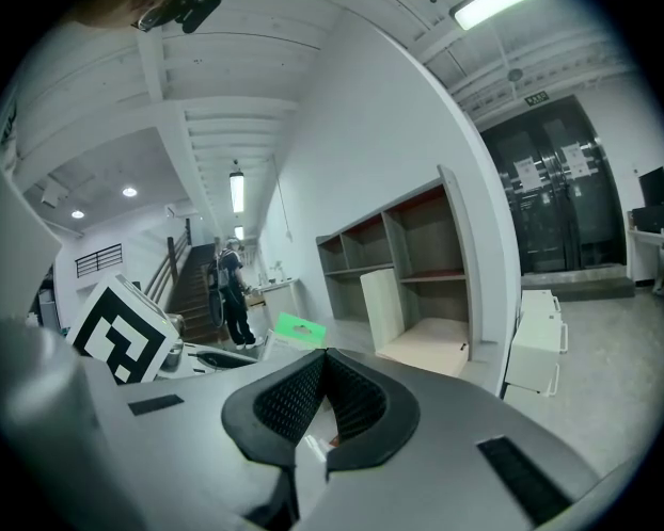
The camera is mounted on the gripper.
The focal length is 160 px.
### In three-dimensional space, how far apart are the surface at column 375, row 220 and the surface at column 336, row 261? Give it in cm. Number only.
50

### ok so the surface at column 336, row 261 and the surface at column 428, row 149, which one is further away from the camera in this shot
surface at column 336, row 261

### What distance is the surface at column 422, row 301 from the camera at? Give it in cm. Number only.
64

